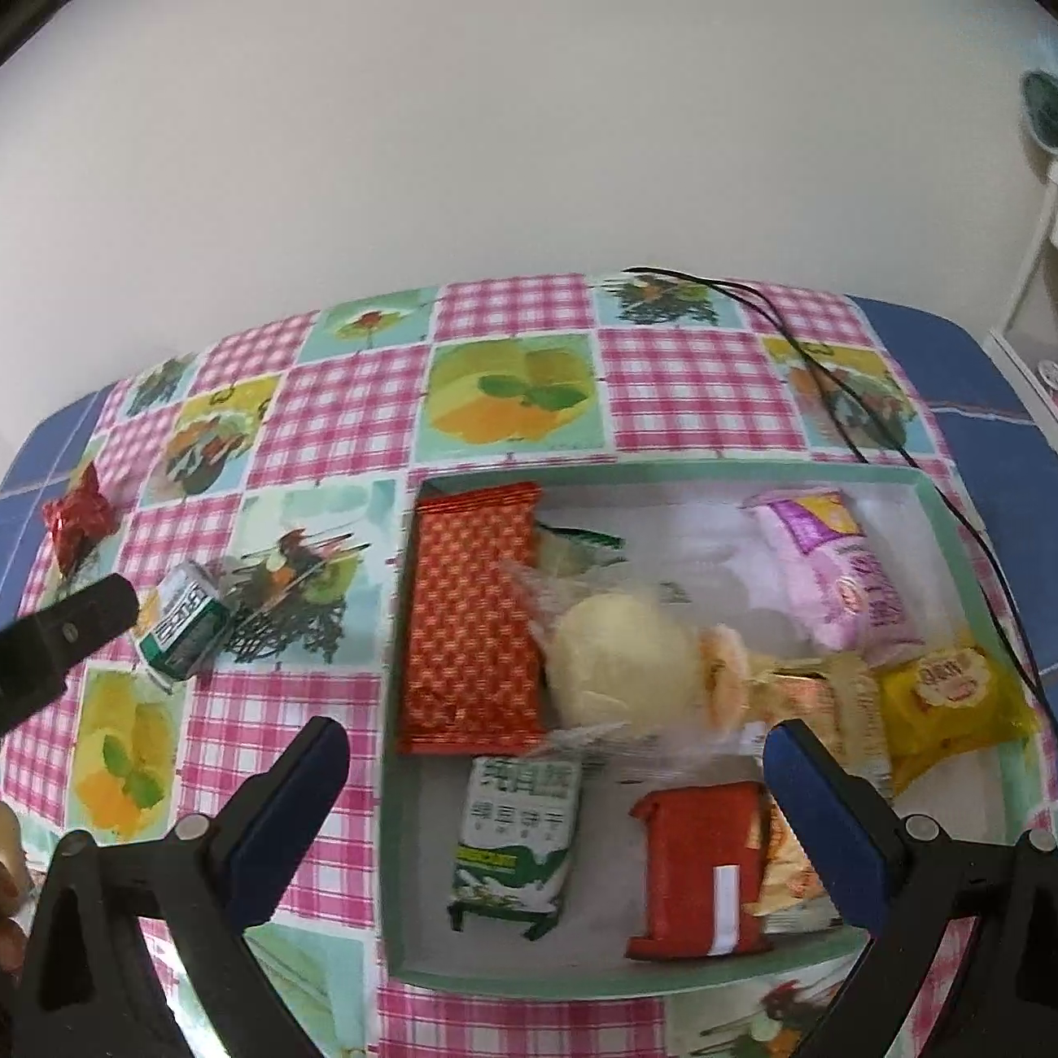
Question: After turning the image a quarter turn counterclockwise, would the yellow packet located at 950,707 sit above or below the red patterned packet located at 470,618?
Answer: Above

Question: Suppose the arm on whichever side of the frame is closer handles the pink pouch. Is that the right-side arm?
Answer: Yes

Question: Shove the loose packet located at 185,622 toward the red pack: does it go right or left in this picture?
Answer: Right

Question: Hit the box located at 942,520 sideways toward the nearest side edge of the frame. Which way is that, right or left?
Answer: Right

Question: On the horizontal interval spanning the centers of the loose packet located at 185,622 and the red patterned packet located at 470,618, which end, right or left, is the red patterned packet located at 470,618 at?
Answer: Right

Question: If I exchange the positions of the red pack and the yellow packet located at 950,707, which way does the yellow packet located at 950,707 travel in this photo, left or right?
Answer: Left

